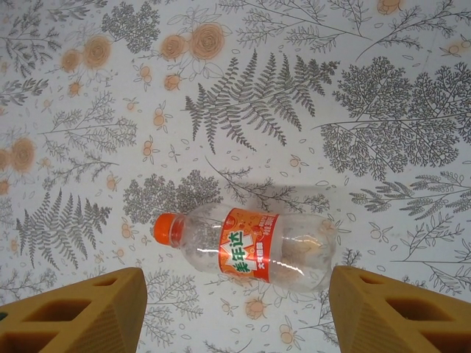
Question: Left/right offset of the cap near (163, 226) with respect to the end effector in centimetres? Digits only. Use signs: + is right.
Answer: -6.8

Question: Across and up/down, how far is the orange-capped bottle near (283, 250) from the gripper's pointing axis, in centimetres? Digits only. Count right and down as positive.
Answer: [3.8, 8.8]

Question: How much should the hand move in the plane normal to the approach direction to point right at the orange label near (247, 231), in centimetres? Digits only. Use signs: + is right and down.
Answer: [0.8, 6.7]

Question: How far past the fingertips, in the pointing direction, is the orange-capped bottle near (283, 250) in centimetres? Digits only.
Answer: 11.7

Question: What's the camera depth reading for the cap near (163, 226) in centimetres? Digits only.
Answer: 26.5

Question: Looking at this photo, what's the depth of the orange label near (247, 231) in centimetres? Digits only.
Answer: 22.7

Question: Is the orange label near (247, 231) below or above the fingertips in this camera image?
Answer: above

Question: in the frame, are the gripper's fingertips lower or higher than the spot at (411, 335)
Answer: higher

